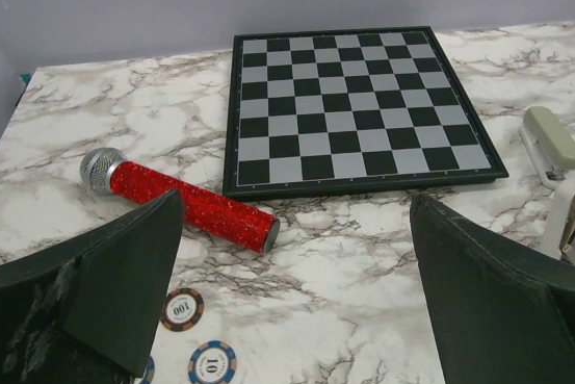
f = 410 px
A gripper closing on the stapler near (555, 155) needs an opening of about 49 millimeters.
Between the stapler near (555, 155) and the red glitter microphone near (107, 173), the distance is 483 millimeters.
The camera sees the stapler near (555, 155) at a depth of 440 millimeters.
